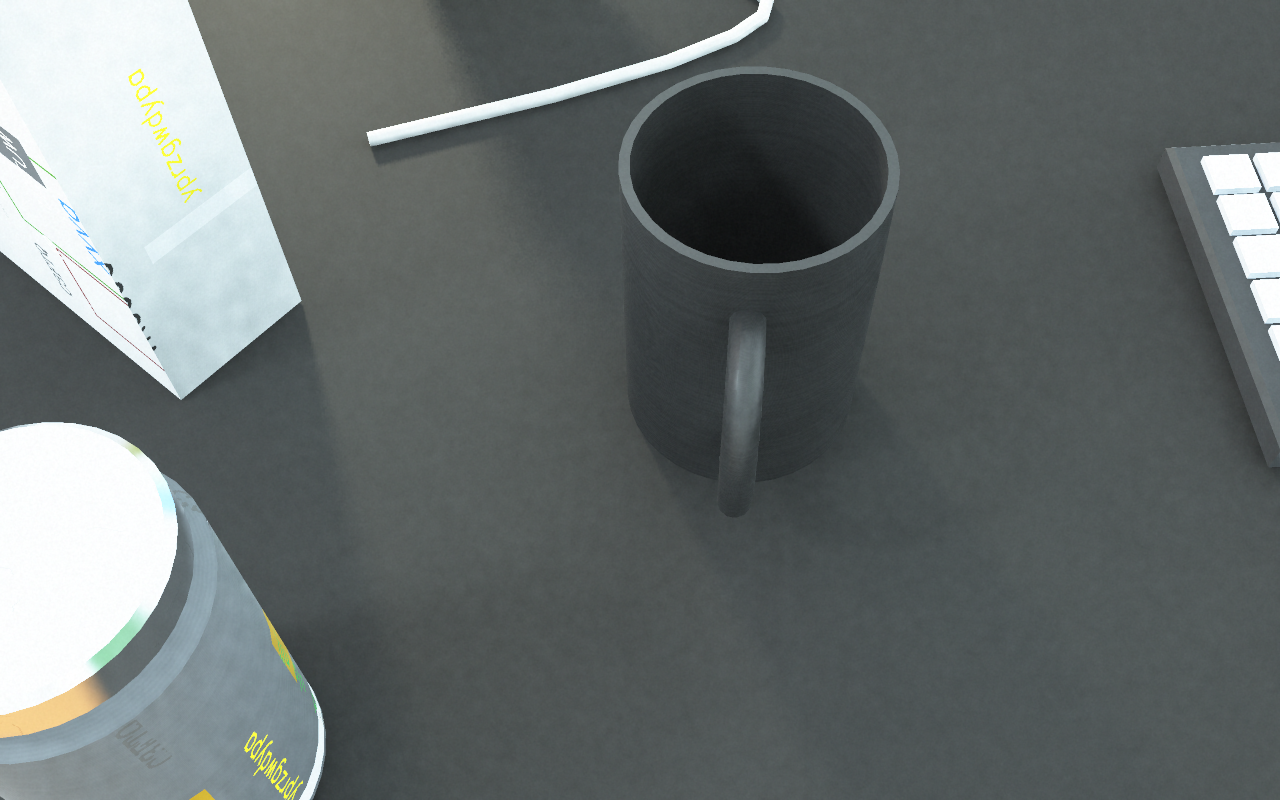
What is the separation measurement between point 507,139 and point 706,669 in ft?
0.744

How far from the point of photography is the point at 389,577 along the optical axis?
399mm

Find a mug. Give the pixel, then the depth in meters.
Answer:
(753, 204), 0.411 meters

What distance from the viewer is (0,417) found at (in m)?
0.433

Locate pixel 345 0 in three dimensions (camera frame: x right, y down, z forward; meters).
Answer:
(-0.124, -0.168, 0.546)

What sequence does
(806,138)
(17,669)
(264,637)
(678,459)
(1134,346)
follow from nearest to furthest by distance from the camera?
(17,669)
(264,637)
(806,138)
(678,459)
(1134,346)

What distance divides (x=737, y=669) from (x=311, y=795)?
0.125 meters

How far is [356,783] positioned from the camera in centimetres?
36.4

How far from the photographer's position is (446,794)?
14.25 inches

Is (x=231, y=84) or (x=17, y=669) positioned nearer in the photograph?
(x=17, y=669)

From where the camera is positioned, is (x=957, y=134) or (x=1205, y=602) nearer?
(x=1205, y=602)

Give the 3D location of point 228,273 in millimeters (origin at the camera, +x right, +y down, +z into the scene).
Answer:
(-133, -41, 420)

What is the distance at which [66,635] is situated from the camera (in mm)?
247

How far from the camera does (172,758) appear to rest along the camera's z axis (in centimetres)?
28.0

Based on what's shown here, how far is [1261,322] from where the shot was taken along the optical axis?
430 mm

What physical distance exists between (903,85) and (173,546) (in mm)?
356

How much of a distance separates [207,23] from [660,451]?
28.1 cm

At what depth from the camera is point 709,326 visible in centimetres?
35.0
